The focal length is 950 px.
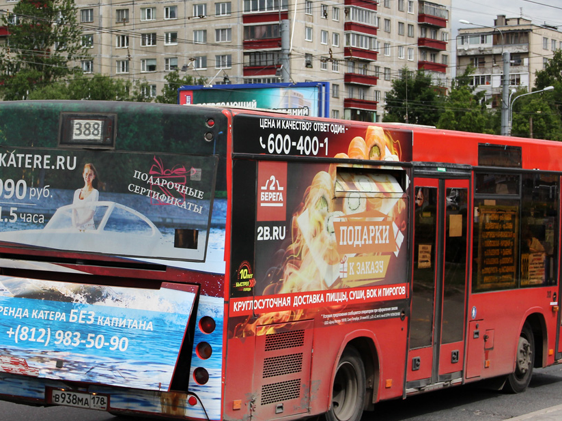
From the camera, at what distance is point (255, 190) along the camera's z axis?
7.39 metres

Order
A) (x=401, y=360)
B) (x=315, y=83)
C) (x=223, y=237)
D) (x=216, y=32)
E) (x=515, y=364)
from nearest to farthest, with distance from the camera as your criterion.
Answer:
(x=223, y=237), (x=401, y=360), (x=515, y=364), (x=315, y=83), (x=216, y=32)

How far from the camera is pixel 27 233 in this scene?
24.9ft

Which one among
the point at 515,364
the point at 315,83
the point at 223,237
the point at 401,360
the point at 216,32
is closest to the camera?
the point at 223,237

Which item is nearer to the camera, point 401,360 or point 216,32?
point 401,360

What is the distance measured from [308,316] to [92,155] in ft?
7.21

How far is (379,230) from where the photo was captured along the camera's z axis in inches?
347

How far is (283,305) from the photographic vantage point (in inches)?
300

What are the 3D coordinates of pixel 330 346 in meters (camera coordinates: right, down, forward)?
(0.42, 1.16, 8.12)

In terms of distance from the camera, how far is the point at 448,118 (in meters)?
68.6

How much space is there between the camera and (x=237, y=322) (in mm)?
7186

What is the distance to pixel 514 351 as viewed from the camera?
36.4 ft

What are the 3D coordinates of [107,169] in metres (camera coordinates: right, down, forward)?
(-1.35, -0.32, 7.42)

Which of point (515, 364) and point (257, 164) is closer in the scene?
point (257, 164)

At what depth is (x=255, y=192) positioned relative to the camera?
7.39m

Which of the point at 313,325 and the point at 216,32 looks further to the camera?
the point at 216,32

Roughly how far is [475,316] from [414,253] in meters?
1.42

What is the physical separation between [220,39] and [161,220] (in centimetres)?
7362

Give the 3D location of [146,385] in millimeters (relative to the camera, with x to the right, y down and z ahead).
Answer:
(-1001, 1301, 7112)

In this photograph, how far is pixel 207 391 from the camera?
7057mm

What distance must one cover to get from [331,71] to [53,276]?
73571 mm

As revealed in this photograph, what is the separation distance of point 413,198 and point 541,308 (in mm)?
3179

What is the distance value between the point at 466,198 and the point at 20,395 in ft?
16.5
